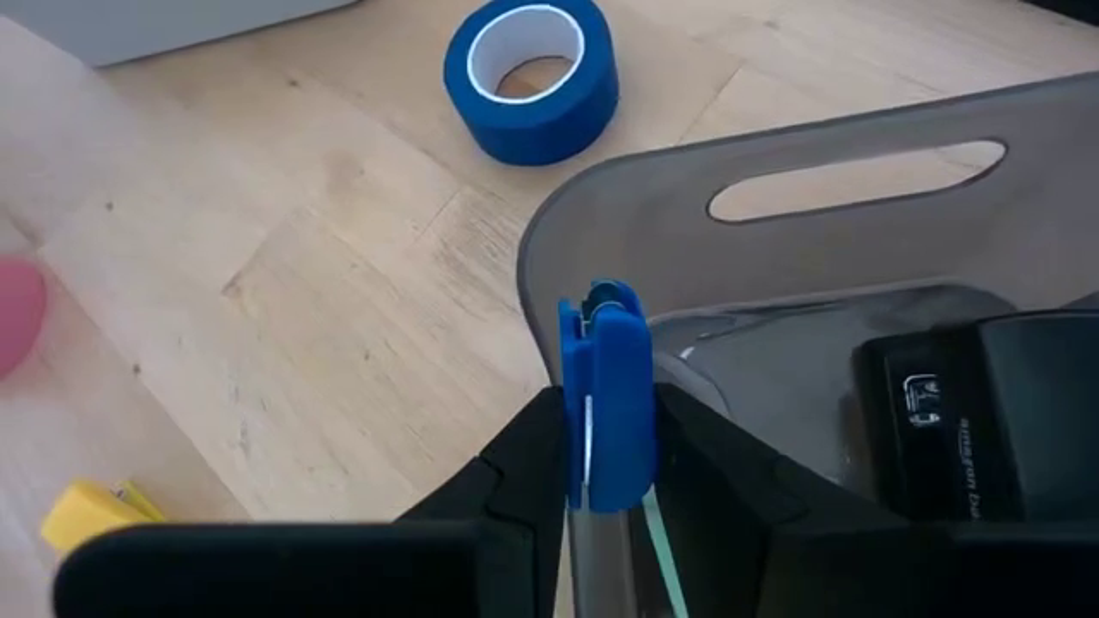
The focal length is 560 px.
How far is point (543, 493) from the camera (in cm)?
6.5
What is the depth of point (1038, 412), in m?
0.098
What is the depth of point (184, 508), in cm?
19.6
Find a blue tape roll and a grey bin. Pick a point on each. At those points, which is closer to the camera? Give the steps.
Blue tape roll: at (533, 129), depth ≈ 18.4 cm
Grey bin: at (768, 290), depth ≈ 16.1 cm
Depths: 16.1 < 18.4
Closer: grey bin
